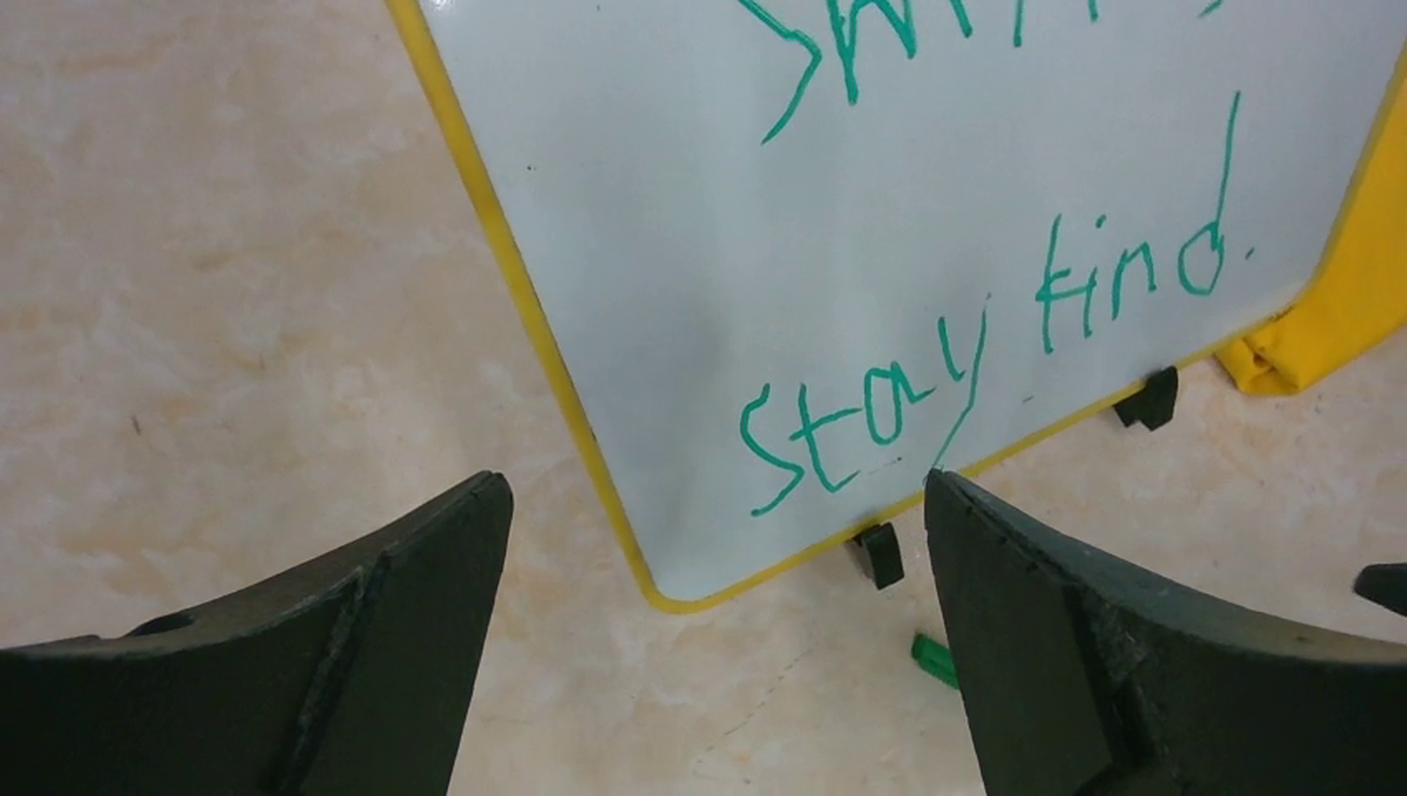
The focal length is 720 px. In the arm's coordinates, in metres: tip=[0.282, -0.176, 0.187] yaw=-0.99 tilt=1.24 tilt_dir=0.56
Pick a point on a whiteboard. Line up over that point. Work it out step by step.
Whiteboard: at (891, 216)
Going straight down, the gripper lands at: (695, 570)
Offset right in the image ≈ 0.055 m
Offset up in the image ≈ 0.094 m
Image right, in the arm's axes = (cos(yaw), sin(yaw)) = (cos(-0.99), sin(-0.99)) = (0.549, -0.836)
Image up, in the arm's axes = (-sin(yaw), cos(yaw)) = (0.836, 0.549)
Move = offset right * image right + offset up * image up = 0.055 * (0.549, -0.836) + 0.094 * (0.836, 0.549) = (0.109, 0.006) m
New position = tip + move = (0.282, -0.176) + (0.109, 0.006) = (0.391, -0.170) m
Distance to move = sqrt(0.109^2 + 0.006^2) = 0.109 m
Lined up before moving (within 0.02 m)? 0.109 >= 0.02, so no
